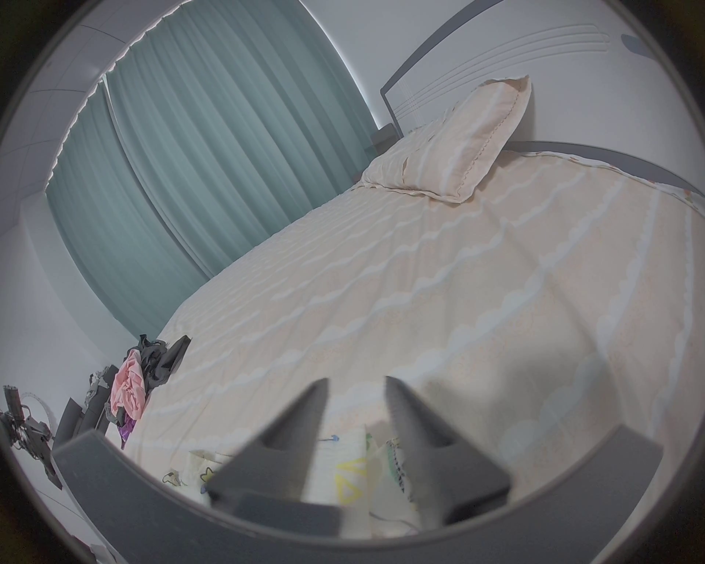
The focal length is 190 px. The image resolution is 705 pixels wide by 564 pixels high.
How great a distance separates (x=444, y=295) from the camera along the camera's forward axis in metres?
0.164

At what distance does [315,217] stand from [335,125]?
3.006 feet

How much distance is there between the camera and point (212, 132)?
0.906 metres

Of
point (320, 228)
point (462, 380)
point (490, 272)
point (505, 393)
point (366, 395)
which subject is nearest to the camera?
point (505, 393)

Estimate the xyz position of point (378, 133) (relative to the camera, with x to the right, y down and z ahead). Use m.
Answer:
(0.186, -1.055, 1.123)

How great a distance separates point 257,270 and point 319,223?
0.268 m

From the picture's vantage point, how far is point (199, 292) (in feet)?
3.425

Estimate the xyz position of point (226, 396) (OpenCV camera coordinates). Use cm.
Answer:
(-16.0, 14.5, 19.2)

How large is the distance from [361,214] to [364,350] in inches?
15.45

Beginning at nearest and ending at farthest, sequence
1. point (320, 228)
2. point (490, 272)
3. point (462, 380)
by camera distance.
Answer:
1. point (462, 380)
2. point (490, 272)
3. point (320, 228)

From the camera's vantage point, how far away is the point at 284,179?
120.6 centimetres

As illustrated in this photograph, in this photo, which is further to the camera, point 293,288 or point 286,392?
point 293,288

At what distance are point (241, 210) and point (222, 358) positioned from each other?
131.2cm

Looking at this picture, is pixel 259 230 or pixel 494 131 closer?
pixel 494 131

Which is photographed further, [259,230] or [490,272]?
[259,230]

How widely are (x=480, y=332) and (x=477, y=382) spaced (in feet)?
0.123

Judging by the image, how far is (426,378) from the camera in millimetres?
118

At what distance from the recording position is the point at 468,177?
11.73 inches

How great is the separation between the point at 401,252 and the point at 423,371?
6.58 inches

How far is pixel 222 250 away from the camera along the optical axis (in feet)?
4.347

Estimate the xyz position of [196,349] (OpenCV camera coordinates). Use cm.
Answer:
(-36.7, 15.7, 35.5)

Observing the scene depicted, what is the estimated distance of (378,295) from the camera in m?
0.209

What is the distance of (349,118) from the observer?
1122mm
